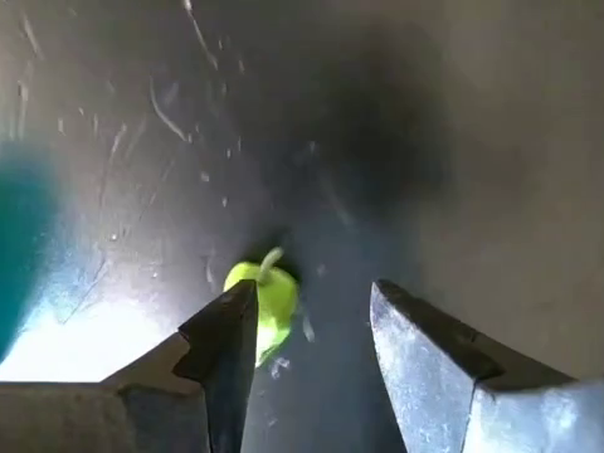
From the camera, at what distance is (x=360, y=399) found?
15.3 centimetres

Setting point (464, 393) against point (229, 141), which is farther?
point (229, 141)

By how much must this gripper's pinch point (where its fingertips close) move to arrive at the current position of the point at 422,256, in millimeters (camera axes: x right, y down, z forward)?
(32, -11, 18)

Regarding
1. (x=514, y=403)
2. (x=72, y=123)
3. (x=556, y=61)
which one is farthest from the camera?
(x=72, y=123)

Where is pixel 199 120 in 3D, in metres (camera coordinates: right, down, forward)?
(-0.031, -0.032, 0.121)

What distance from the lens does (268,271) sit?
0.133m

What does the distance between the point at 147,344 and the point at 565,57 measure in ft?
0.533

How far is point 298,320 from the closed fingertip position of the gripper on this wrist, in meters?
0.036

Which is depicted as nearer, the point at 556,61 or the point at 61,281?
the point at 556,61

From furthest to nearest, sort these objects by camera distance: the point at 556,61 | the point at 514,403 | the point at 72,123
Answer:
the point at 72,123 > the point at 556,61 > the point at 514,403

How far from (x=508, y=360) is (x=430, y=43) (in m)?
0.079

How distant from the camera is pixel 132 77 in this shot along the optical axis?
0.119m

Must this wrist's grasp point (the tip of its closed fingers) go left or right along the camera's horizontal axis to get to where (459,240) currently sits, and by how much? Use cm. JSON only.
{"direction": "right", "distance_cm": 4.3}

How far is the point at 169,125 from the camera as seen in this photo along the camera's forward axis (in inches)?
4.83

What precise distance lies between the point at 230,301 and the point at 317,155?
5.4 cm

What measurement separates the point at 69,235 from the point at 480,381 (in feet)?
0.454

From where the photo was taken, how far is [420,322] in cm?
8.0

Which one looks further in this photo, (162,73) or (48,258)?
(48,258)

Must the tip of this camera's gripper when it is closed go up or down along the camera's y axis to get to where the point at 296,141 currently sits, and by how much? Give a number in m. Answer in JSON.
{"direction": "up", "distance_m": 0.045}

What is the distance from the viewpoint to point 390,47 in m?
0.107

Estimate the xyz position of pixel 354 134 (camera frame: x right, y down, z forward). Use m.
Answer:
(0.015, -0.026, 0.117)

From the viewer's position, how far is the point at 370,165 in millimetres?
119

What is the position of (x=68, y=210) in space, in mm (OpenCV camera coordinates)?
(-82, -6, 139)

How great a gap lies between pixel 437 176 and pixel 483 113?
20 mm

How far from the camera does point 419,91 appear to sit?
11.1cm

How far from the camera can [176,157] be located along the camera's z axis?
0.126 m
